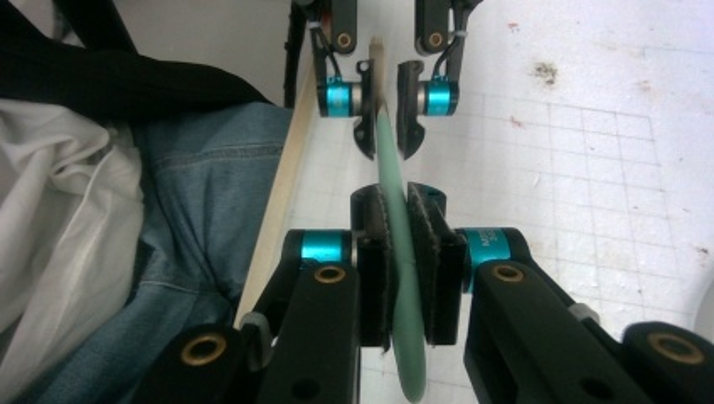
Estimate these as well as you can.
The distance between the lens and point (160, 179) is 0.313 meters.
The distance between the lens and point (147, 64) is 0.291 meters.
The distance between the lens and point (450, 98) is 0.151 meters.
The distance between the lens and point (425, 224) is 0.080 meters.
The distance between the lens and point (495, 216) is 0.231 meters.
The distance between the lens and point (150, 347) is 0.274 meters.
